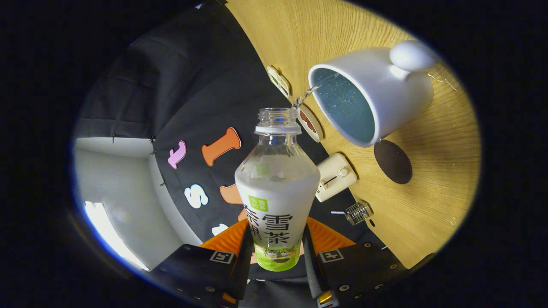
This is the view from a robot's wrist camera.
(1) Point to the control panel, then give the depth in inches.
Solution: control panel not visible
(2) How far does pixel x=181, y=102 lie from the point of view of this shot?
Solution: 33.4 inches
